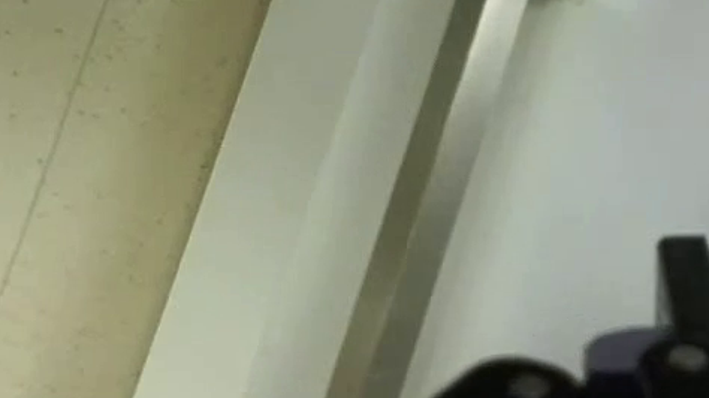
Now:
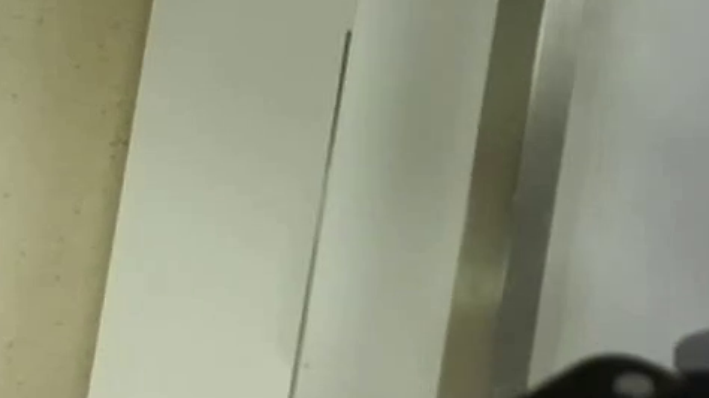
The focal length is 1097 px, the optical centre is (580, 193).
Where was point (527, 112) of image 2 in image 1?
[432, 170]
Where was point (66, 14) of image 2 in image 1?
[181, 43]
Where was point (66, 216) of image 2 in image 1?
[148, 223]
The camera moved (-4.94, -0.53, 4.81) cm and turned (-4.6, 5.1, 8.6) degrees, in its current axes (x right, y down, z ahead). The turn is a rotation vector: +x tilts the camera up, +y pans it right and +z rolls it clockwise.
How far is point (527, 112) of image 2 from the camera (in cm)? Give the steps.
In image 1: (432, 170)
Lens distortion: small
Corrected for the turn = (432, 170) rotated by (4.6, -5.1, -8.6) degrees = (322, 111)
Shift in x = 322 - 527 = -205 px
Pixels from centre = 322 - 580 = -258 px
Depth = (focal length × move right - pixels from centre × move ahead) / shift = (1097 × (-4.94) - (-258) × 4.81) / (-205) = (-5419.18 - (-1240.98)) / (-205) = -4178.2 / (-205) = 20.4 cm
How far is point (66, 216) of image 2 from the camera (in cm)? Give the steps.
In image 1: (148, 223)
Lens distortion: small
Corrected for the turn = (148, 223) rotated by (4.6, -5.1, -8.6) degrees = (35, 209)
Shift in x = 35 - 66 = -31 px
Pixels from centre = 35 - 580 = -545 px
Depth = (focal length × move right - pixels from centre × move ahead) / shift = (1097 × (-4.94) - (-545) × 4.81) / (-31) = (-5419.18 - (-2621.45)) / (-31) = -2797.73 / (-31) = 90.2 cm
